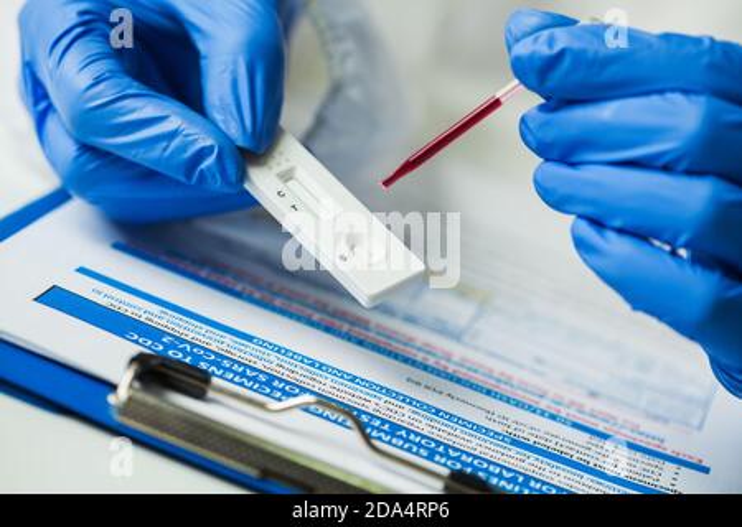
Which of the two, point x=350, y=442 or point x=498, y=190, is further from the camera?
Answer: point x=498, y=190
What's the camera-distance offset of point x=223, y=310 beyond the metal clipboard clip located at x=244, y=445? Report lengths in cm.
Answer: 5.5
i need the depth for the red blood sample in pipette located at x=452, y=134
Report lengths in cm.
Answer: 36.2
